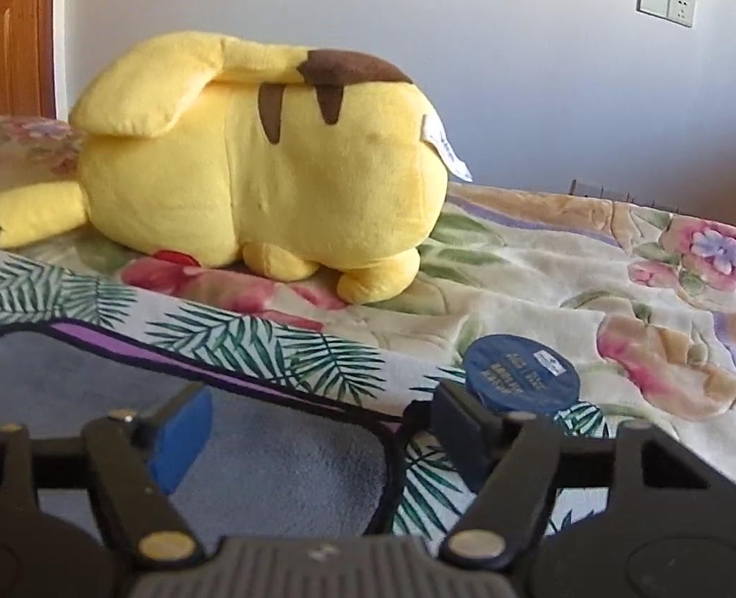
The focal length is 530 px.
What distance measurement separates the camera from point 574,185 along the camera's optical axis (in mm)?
1398

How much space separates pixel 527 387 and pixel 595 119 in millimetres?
1275

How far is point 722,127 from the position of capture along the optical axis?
1.191 metres

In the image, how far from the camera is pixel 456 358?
0.422 meters

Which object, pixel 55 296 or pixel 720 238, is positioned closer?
pixel 55 296

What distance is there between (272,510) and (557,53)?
1.364 metres

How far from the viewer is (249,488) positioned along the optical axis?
0.254m

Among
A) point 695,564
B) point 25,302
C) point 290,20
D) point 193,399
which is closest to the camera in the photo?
point 695,564

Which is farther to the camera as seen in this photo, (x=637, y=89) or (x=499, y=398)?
(x=637, y=89)

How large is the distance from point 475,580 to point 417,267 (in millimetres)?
454

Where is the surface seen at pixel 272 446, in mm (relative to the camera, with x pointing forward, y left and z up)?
(283, 52, -83)

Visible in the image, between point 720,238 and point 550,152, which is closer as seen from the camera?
point 720,238

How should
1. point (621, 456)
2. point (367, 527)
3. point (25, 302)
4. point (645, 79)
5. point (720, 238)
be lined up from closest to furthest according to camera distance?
point (621, 456) → point (367, 527) → point (25, 302) → point (720, 238) → point (645, 79)

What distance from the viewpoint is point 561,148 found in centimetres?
135.9

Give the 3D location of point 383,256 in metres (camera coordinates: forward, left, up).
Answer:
(0.473, -0.014, 0.038)

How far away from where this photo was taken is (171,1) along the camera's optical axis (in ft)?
4.495

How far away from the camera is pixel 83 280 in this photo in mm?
406

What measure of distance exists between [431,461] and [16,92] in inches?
70.13

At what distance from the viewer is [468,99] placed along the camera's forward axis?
1.355 m

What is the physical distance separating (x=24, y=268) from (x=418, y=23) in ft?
3.999

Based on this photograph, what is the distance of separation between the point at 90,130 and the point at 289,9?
3.697 feet

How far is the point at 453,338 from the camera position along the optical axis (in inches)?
17.43

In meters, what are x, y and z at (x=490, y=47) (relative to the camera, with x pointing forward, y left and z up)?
(1.272, -0.339, 0.665)
